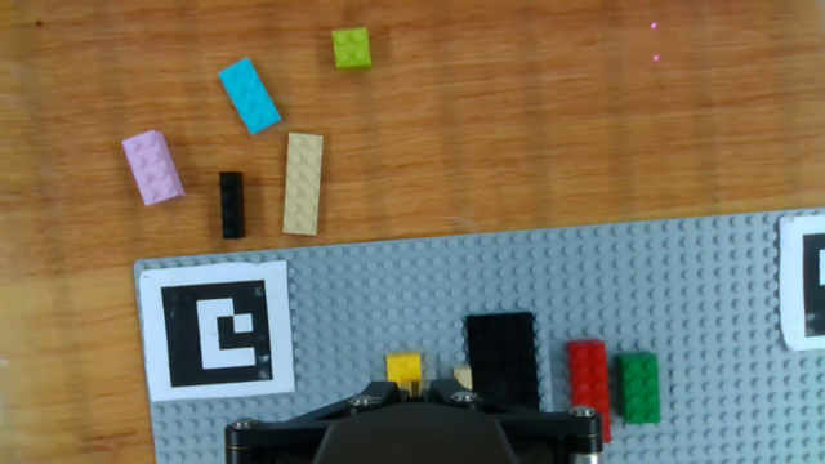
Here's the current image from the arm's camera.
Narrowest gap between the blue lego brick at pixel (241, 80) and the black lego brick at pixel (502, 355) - 5.2in
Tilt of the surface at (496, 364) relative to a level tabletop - 2°
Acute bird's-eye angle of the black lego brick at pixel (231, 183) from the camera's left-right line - 89°
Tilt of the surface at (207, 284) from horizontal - 0°
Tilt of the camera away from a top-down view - 4°
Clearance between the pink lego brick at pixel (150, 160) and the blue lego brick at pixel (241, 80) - 1.4in
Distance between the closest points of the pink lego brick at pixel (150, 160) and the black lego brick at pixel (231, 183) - 0.7in
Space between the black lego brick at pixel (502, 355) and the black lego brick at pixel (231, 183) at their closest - 4.5in
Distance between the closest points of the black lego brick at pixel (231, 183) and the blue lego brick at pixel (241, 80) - 0.8in
